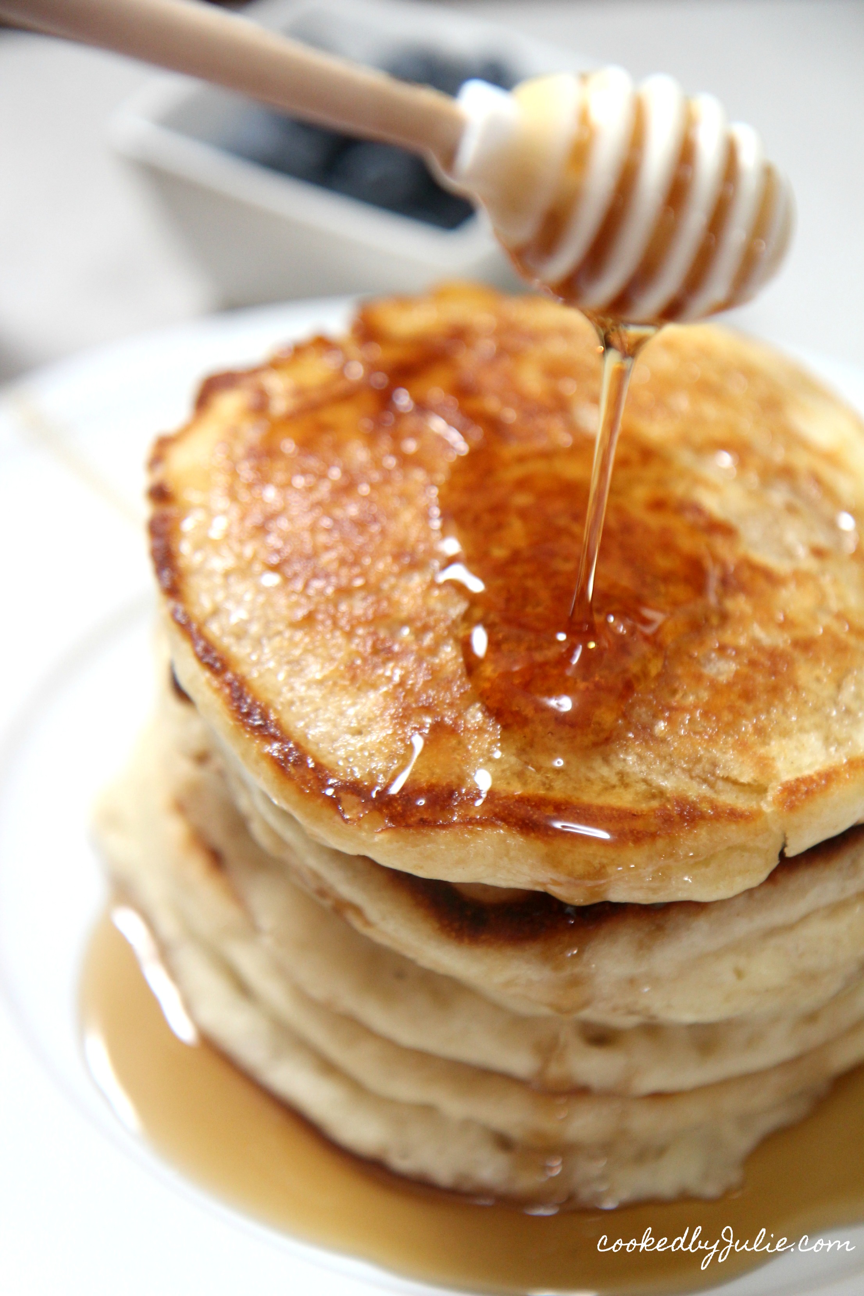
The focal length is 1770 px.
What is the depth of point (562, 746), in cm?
23.7
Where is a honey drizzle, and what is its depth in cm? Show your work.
Pixel: (604, 448)
Edge pixels: (581, 627), (625, 324)
Apparent size = √((625 - 581)² + (627 - 324)²) = 306 px
Actual size ≈ 4.2 cm
Distance = focal length × actual size / apparent size = 1770 × 4.2 / 306 = 24.3 cm
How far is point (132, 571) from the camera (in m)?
0.34
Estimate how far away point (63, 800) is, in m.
0.31
